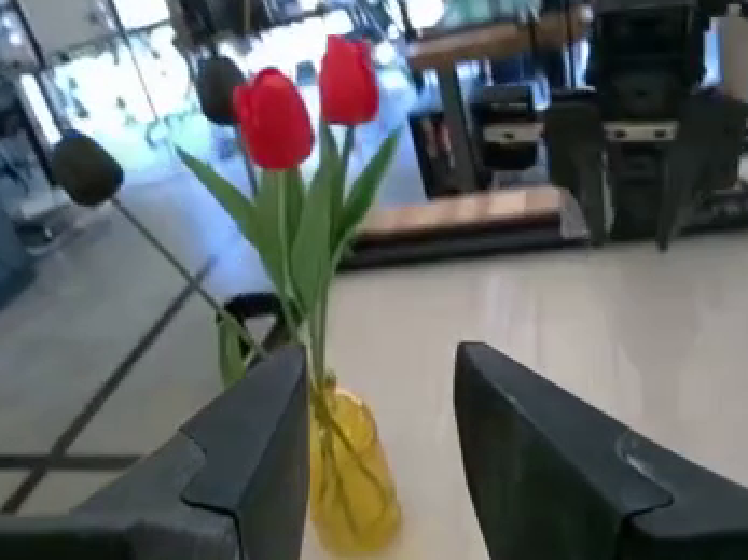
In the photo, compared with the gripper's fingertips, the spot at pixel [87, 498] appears lower.
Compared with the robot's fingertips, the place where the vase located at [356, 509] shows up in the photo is lower.
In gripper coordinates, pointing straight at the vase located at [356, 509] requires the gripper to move down.
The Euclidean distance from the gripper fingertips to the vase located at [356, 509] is 15.3 inches.
